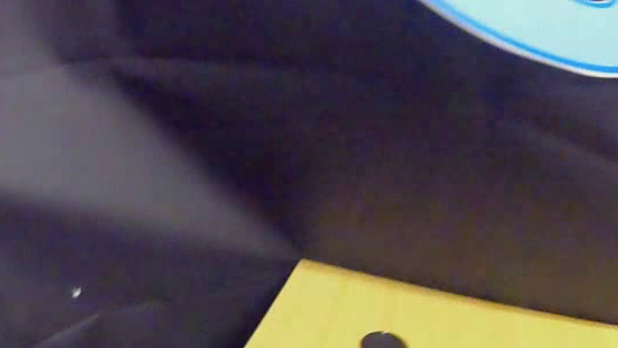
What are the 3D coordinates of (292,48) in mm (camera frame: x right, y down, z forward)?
(-10, -120, 296)

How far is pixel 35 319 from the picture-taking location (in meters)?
0.30

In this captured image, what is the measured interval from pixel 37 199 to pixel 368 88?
342mm

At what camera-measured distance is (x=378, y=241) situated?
0.42 m

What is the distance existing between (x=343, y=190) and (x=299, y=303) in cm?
16.2

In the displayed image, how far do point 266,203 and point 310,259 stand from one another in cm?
12.3

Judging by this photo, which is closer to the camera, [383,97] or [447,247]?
[383,97]

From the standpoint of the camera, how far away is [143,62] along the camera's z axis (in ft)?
1.06

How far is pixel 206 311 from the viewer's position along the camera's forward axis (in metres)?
0.45

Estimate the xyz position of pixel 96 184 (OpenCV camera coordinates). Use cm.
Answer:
(-22.2, 0.6, 34.4)

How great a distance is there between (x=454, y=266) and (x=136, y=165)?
1.272ft

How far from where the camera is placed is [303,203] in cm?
40.9

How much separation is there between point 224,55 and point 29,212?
0.871ft

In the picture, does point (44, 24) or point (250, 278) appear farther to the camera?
point (250, 278)

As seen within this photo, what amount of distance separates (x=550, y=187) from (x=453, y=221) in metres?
0.11

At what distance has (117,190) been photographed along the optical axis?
0.36 m

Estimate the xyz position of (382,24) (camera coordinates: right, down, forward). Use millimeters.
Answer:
(61, -134, 266)

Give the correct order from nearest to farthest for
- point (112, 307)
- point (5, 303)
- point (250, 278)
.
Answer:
point (5, 303) → point (112, 307) → point (250, 278)

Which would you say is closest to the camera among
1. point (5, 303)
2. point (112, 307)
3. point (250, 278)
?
point (5, 303)

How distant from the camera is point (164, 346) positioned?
41.2 cm

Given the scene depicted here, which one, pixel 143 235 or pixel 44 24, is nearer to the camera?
pixel 44 24

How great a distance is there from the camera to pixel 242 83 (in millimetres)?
325

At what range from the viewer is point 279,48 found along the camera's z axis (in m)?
0.30
